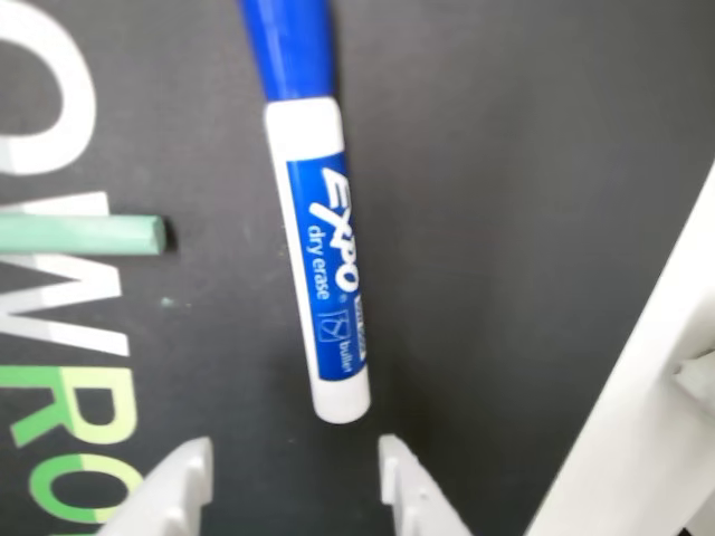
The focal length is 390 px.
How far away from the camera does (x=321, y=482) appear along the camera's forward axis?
0.514 ft

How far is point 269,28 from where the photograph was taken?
75 mm

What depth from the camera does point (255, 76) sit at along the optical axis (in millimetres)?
91

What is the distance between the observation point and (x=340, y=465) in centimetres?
15.4

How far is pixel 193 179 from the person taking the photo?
98mm

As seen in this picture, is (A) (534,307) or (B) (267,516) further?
(B) (267,516)

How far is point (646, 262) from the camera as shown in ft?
0.445

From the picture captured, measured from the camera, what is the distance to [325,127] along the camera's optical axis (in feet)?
0.278

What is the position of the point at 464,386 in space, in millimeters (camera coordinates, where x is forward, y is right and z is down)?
(147, 41, 43)

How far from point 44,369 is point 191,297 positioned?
0.050 metres

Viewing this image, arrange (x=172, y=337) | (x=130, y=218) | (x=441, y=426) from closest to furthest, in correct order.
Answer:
(x=130, y=218), (x=172, y=337), (x=441, y=426)

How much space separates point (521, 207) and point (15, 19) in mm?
132

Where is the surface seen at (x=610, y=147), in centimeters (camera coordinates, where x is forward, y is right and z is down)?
(11.4, 7.5, -3.7)

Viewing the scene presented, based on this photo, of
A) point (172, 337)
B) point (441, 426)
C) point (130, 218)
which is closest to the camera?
point (130, 218)

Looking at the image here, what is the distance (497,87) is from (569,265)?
0.064 meters

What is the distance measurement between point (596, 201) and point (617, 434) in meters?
0.120

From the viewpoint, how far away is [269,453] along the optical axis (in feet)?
0.475

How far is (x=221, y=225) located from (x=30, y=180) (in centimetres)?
4.5

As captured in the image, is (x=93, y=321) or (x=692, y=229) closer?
(x=93, y=321)

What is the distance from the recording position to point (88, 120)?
89 millimetres

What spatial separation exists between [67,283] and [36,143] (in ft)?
0.119

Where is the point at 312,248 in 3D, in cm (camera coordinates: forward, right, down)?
(9.4, -1.1, -0.6)
